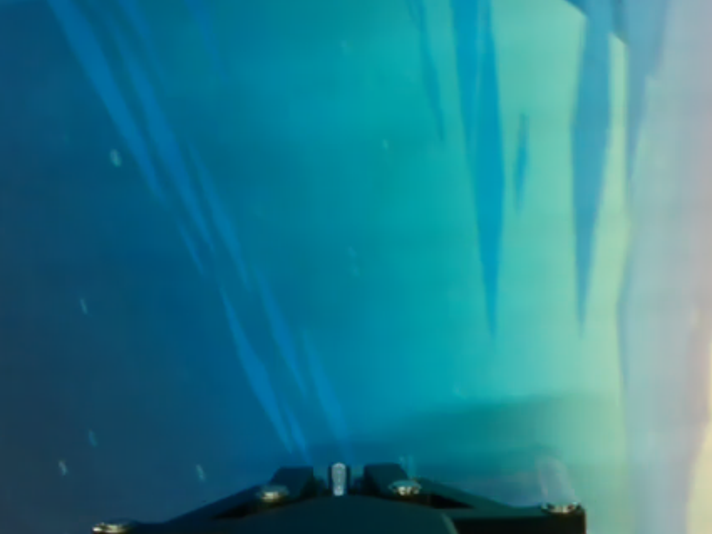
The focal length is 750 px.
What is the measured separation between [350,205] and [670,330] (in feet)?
0.456

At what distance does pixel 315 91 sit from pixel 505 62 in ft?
0.208

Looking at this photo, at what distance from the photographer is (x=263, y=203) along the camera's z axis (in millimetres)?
274

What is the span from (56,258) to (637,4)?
0.220m

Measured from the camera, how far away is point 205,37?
0.246 meters

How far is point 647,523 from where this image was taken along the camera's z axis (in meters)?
0.351

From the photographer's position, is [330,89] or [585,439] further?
[585,439]

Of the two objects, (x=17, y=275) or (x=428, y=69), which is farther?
(x=17, y=275)

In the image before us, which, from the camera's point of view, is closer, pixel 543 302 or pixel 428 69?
pixel 428 69

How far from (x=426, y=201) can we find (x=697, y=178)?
97mm

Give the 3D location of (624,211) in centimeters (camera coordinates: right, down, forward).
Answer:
(9.8, -2.0, 27.9)

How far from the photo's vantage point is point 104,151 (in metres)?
0.263

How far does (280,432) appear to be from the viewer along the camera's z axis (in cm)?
32.3

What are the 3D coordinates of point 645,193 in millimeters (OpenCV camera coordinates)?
(104, -27, 275)

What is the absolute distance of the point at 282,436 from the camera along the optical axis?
0.324 meters

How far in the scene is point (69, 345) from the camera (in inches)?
11.85

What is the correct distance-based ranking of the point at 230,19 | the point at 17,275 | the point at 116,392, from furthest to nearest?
the point at 116,392 > the point at 17,275 > the point at 230,19

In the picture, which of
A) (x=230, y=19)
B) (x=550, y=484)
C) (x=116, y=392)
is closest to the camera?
(x=230, y=19)

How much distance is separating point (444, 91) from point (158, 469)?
0.668 feet

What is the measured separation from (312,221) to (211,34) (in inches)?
2.89

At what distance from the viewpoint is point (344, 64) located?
251 millimetres

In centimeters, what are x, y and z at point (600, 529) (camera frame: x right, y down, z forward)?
(11.3, 12.2, 35.2)

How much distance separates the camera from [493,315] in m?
0.298
